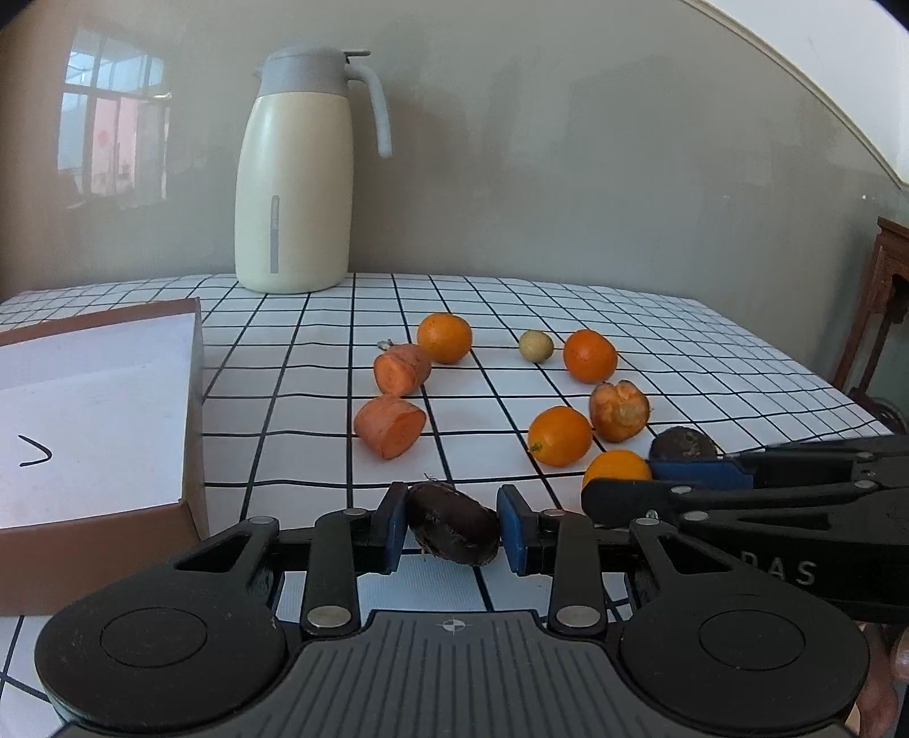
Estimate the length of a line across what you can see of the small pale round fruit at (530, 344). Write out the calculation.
Real size ≈ 2.9 cm
Edges: (518, 340), (553, 352)
Size in pixels = √((553 − 518)² + (352 − 340)²) = 37 px
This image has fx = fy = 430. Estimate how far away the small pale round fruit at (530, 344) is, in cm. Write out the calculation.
Depth = focal length × real size / size in pixels = 430 × 2.9 / 37 = 33.7 cm
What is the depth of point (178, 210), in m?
0.436
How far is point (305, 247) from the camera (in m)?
0.398
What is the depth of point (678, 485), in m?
0.130
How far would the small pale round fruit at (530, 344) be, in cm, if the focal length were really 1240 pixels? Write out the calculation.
Depth = focal length × real size / size in pixels = 1240 × 2.9 / 37 = 97.2 cm
